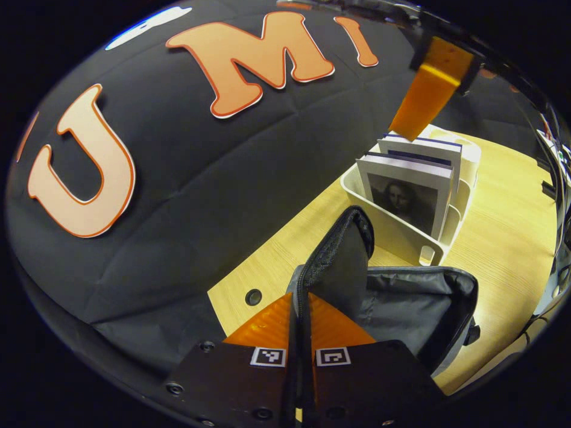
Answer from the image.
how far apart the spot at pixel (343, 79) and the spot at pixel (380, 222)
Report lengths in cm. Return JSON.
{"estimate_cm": 49.0}
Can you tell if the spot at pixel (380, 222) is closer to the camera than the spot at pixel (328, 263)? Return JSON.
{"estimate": false}
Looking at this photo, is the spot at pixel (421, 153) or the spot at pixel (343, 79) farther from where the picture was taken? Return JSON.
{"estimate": "spot at pixel (343, 79)"}
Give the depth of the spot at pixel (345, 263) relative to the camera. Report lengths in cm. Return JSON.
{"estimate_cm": 17.0}
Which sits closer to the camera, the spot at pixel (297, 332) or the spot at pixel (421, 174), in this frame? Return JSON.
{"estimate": "spot at pixel (297, 332)"}
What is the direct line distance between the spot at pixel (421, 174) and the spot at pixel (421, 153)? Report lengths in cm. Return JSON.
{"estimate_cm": 9.3}
